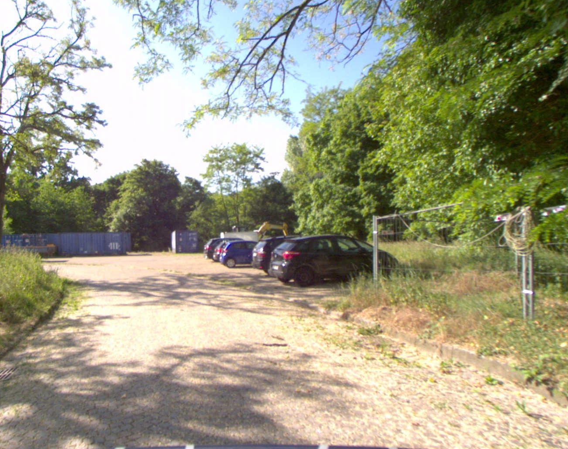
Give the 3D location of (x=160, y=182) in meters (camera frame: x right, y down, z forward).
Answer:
(-18.50, -6.24, 56.44)

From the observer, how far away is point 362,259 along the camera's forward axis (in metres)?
13.9

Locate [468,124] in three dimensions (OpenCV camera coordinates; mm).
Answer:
(2182, -1227, 5765)

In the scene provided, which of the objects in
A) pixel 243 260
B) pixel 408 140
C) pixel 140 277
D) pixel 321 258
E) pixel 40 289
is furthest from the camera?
pixel 243 260

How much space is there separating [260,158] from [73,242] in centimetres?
2944

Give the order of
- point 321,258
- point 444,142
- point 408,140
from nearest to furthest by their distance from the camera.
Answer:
1. point 444,142
2. point 321,258
3. point 408,140

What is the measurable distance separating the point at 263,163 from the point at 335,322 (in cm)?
5079

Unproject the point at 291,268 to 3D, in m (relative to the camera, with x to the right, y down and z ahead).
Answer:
(0.08, 1.44, 13.04)

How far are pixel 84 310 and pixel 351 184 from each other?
30376 millimetres

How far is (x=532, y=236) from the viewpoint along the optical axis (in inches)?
200

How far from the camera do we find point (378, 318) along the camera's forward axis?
25.0 feet

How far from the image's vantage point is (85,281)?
1610cm

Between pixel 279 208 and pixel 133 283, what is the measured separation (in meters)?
40.9

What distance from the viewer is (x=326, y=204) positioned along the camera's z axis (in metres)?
39.1

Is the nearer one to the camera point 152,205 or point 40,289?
point 40,289

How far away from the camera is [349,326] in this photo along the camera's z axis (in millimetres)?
7875

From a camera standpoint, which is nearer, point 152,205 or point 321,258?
point 321,258

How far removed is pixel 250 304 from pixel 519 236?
5876 mm

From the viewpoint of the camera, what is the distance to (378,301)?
8114mm

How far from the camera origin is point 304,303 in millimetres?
10353

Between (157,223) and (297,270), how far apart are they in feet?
151

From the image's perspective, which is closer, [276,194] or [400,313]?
[400,313]

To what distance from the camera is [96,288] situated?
13441 millimetres
